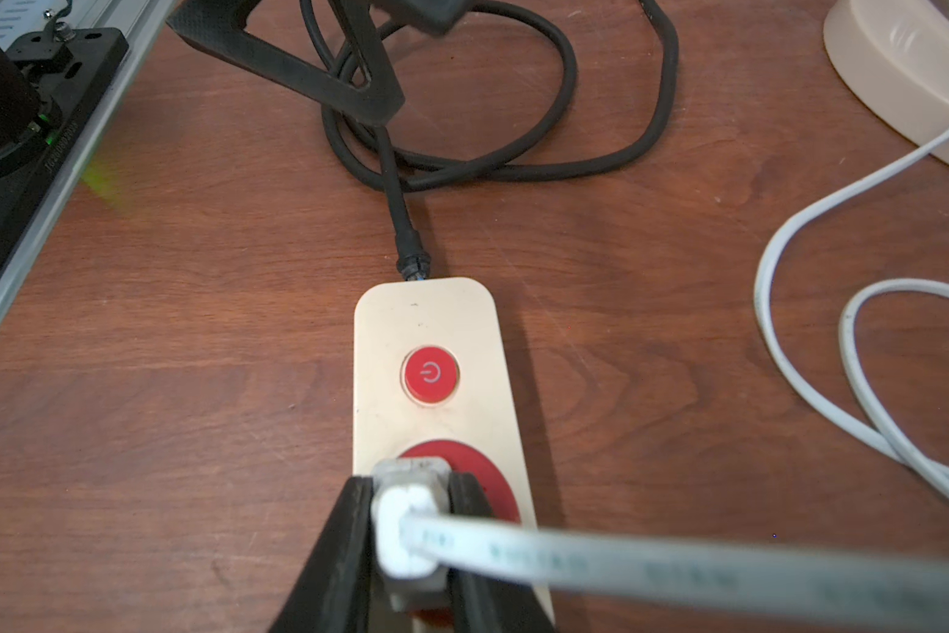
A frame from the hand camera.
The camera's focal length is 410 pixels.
Q1. State the distance between the gripper fingertips and the button located at [432, 369].
A1. Around 3.3 centimetres.

